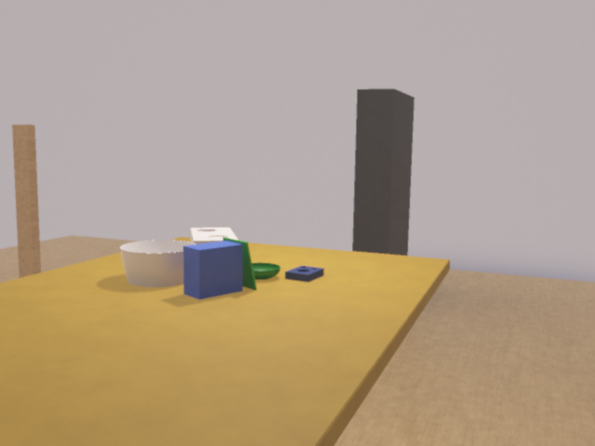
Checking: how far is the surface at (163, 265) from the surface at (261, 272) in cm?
20.3 cm.
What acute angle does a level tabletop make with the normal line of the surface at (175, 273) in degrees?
13 deg.
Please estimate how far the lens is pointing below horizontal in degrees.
8 deg.
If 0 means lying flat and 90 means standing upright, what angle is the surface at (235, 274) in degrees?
90 deg.
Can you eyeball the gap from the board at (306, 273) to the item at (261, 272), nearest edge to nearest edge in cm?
1.2 cm.
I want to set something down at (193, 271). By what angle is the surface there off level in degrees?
90 deg.
